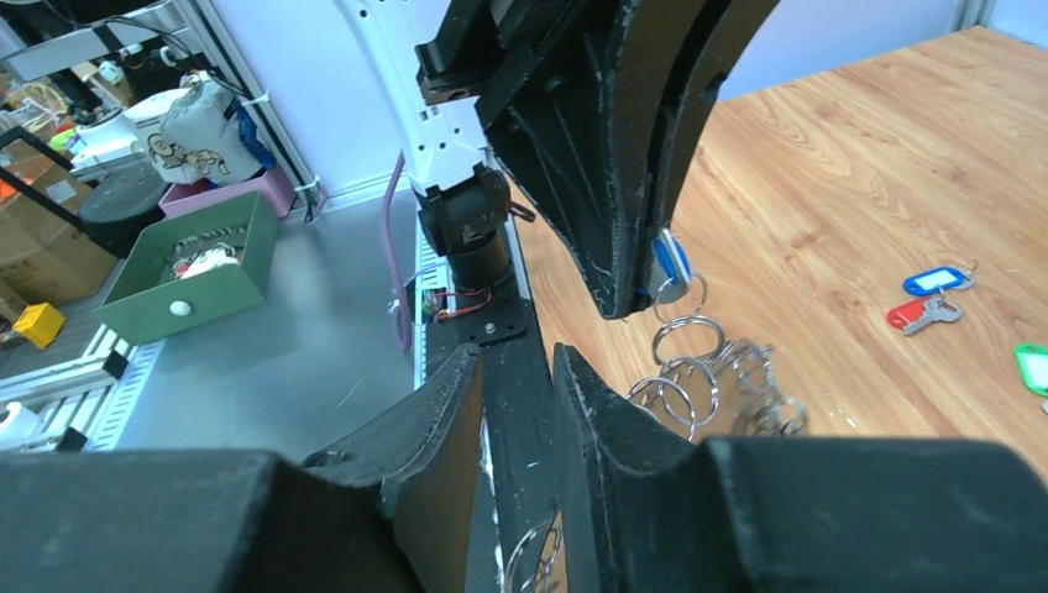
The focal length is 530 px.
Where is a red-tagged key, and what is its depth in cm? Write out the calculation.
Position in the image: (907, 311)
Edge pixels: (888, 323), (924, 305)
Span in pixels = √((924 − 888)² + (323 − 305)²) = 40 px
Real span ≈ 3.5 cm
Distance = focal length × real span ÷ span in pixels = 530 × 3.5 ÷ 40 = 46.4 cm
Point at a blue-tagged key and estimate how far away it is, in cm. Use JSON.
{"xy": [944, 278], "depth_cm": 45.8}
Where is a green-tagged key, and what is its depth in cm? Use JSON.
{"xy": [1031, 352], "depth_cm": 39.5}
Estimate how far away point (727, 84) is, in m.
0.787
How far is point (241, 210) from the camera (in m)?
0.786
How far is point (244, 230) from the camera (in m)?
0.792
